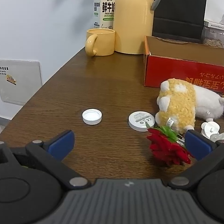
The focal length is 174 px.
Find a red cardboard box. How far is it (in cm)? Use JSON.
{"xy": [203, 70], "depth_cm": 34.6}
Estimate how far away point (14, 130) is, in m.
0.220
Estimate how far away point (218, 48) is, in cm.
53.9
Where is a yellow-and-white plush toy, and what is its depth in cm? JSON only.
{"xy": [187, 109], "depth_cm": 23.1}
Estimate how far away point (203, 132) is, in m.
0.236
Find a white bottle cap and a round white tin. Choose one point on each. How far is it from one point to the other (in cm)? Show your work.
White bottle cap: pixel (92, 116), depth ≈ 25.8 cm
Round white tin: pixel (141, 120), depth ≈ 25.7 cm
Offset in the image plane ≈ 7.5 cm
Depth offset = 25.8 - 25.7 = 0.1 cm
Distance = sqrt(offset in the image plane^2 + depth offset^2) = sqrt(7.5^2 + 0.1^2) = 7.5 cm
